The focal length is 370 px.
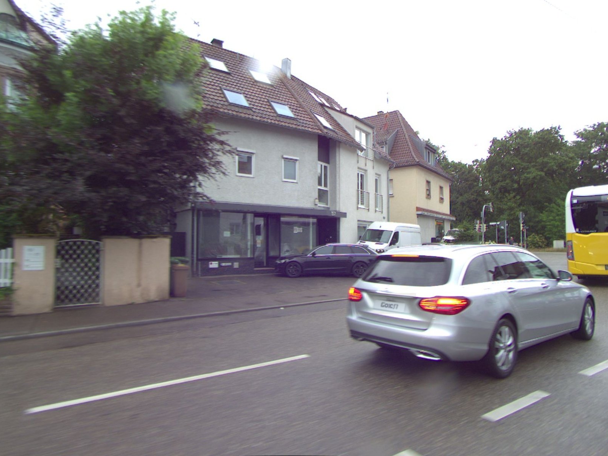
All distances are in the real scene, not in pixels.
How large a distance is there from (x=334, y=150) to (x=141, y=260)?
548 inches

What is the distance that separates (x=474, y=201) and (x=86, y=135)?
65038mm

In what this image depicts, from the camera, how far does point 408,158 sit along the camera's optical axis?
31942mm

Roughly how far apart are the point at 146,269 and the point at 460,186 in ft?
213

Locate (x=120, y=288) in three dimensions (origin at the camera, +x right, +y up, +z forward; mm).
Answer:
(-4795, -1520, 9619)

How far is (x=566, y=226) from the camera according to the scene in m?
13.4

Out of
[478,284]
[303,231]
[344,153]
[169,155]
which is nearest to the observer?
[478,284]

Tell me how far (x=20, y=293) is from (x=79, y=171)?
3123 millimetres

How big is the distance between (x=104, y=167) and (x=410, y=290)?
733cm

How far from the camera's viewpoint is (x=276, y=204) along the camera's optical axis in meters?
17.7

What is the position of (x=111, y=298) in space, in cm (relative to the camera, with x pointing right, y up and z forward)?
(-497, -173, 949)

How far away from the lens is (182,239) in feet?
53.5

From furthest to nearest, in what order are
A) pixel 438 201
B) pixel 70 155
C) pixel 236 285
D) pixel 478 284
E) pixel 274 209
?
pixel 438 201 > pixel 274 209 > pixel 236 285 > pixel 70 155 > pixel 478 284

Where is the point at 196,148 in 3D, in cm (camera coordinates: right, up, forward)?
(-289, 206, 997)

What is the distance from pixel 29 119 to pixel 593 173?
97.1 meters

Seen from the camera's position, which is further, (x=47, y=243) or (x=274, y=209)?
(x=274, y=209)

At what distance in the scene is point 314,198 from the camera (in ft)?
64.5

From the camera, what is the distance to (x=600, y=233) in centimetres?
1280

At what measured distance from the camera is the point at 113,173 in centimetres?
823

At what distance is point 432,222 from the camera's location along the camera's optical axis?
1398 inches

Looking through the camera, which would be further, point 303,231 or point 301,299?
point 303,231

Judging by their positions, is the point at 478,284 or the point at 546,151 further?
the point at 546,151

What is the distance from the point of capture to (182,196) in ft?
33.2
